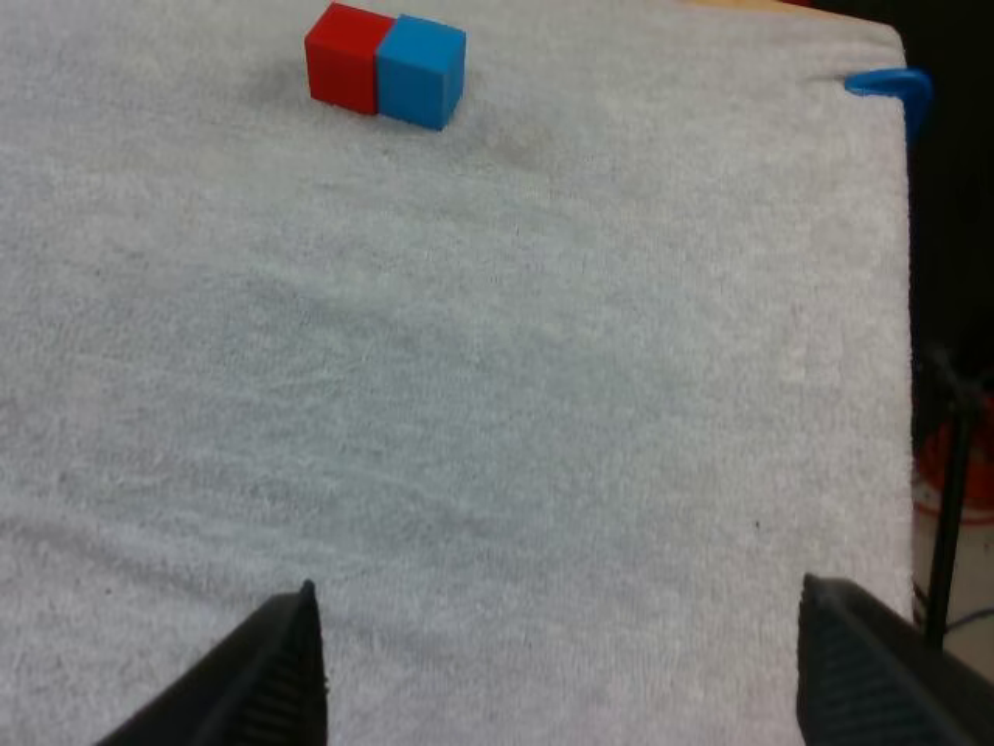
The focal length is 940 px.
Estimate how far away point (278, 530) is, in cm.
40.3
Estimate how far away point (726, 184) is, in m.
0.549
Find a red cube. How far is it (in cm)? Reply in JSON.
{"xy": [347, 34], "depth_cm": 53.3}
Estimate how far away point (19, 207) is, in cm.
49.0
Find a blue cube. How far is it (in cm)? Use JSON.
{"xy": [423, 53], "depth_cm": 52.7}
